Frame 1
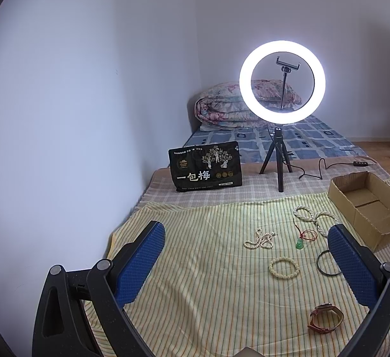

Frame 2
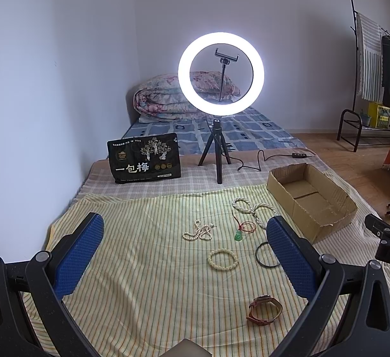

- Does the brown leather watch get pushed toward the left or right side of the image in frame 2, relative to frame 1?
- Left
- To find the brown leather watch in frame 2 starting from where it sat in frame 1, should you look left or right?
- Left
